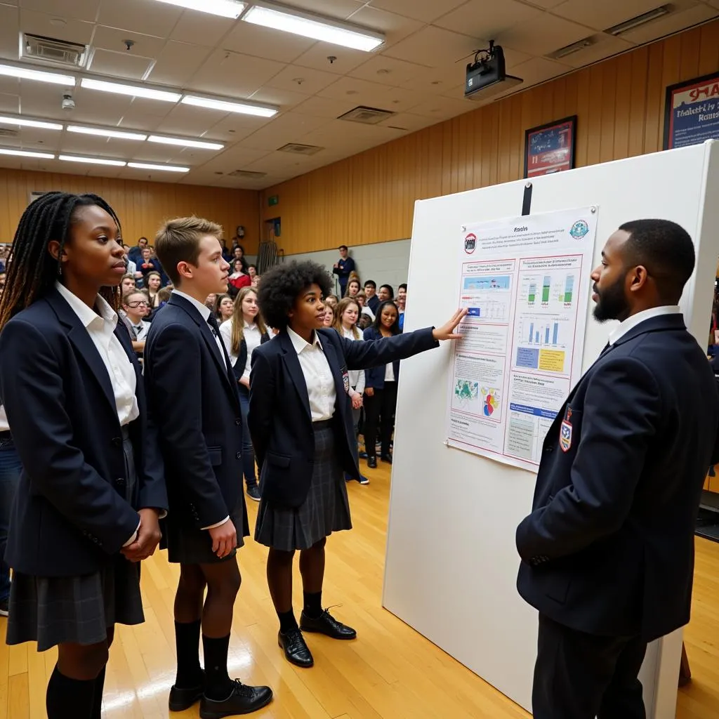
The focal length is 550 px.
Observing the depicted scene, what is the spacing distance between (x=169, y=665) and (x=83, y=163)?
1133 cm

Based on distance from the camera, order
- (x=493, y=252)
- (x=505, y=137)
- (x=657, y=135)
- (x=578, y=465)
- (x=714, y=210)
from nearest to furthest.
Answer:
(x=578, y=465) < (x=714, y=210) < (x=493, y=252) < (x=657, y=135) < (x=505, y=137)

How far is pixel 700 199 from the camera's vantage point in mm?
1556

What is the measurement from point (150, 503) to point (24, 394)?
0.46 m

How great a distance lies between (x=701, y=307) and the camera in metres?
1.60

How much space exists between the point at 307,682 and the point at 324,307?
1.51 m

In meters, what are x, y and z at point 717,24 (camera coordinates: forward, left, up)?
(5.17, -3.37, 3.15)

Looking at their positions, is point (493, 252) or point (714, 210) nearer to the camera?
point (714, 210)

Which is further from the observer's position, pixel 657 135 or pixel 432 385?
pixel 657 135

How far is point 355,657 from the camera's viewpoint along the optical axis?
2342mm

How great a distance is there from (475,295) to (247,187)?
498 inches

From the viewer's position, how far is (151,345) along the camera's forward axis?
1.73 metres

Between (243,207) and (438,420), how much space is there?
41.7 feet

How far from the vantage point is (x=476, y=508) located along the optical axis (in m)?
2.20

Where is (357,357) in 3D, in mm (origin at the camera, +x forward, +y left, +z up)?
(2541, 11, 11)

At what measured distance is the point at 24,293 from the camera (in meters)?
1.39

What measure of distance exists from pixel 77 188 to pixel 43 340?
1290 centimetres

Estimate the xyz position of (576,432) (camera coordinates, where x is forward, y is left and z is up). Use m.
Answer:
(1.32, -0.52, -0.18)

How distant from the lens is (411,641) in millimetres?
2457

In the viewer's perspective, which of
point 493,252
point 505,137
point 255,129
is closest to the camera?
point 493,252

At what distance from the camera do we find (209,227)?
190 centimetres

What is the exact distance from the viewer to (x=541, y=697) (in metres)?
1.36

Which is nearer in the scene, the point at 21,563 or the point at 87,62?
the point at 21,563
